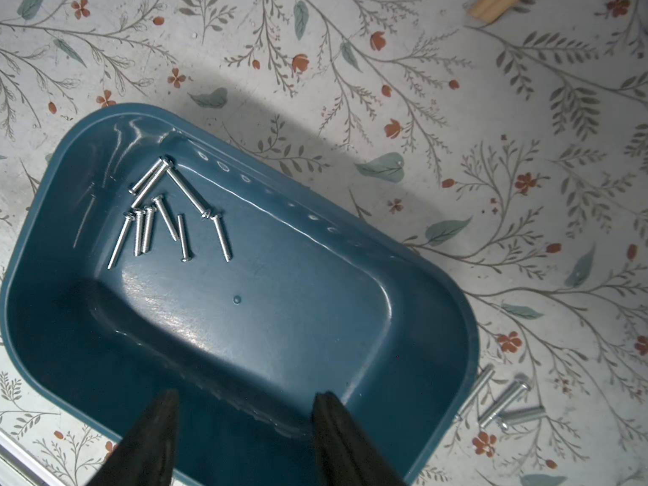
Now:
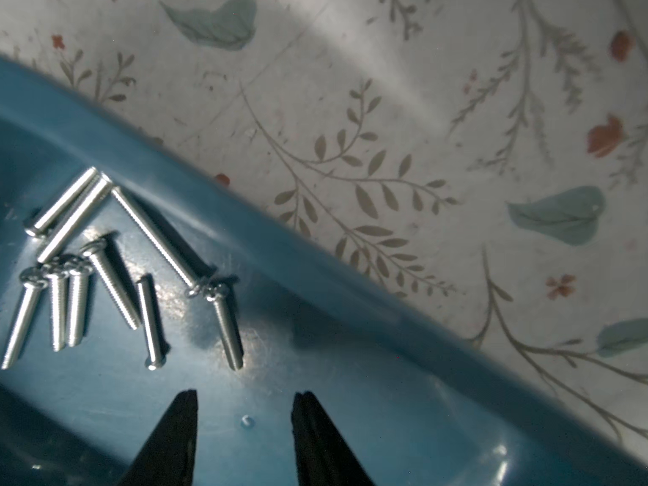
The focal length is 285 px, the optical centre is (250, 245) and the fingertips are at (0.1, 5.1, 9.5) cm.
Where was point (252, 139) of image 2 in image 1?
[229, 144]
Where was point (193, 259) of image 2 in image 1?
[203, 202]
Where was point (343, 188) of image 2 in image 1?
[273, 163]
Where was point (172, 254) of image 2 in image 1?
[194, 199]
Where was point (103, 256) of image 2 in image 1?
[161, 202]
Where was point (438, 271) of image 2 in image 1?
[329, 202]
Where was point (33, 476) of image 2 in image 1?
[116, 336]
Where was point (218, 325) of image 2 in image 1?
[217, 234]
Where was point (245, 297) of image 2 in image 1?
[229, 220]
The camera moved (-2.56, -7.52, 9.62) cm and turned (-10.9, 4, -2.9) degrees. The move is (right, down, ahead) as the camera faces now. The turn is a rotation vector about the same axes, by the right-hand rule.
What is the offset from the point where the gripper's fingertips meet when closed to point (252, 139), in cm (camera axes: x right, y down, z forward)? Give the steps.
Match in image 1: (229, 144)
Lens distortion: small, but non-square pixels can throw off triangulation
Depth by eye ≈ 9.5 cm
Right of the camera ≈ 0.1 cm
Down from the camera ≈ -3.3 cm
From the fingertips = (right, down, depth) − fingertips = (0.1, -3.3, 9.5) − (0.1, 5.1, 9.5) = (0.0, -8.4, 0.0) cm
Between the fingers? no
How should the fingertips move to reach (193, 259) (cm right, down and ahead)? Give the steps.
Match in image 1: (203, 202)
Lens distortion: small
Without the rotation = (203, 202) rotated by (10.9, -4, 2.9) degrees = (183, 140)
Shift in y = 140 − 259 = -119 px
Pixels from centre = 140 − 245 = -105 px
Depth = (focal length × move down − pixels from centre × move ahead) / shift = (285 × (-7.52) − (-105) × 9.62) / (-119) = (-2143.2 − (-1010.1)) / (-119) = -1133.1 / (-119) = 9.5 cm
Right of the camera = (x − centre x) × depth / focal length = (193 − 250) × 9.5 / 285 = -1.9 cm
Down from the camera = (y − centre y) × depth / focal length = (259 − 245) × 9.5 / 285 = 0.5 cm
From the fingertips = (right, down, depth) − fingertips = (-1.9, 0.5, 9.5) − (0.1, 5.1, 9.5) = (-2.0, -4.6, 0.0) cm
Between the fingers? no
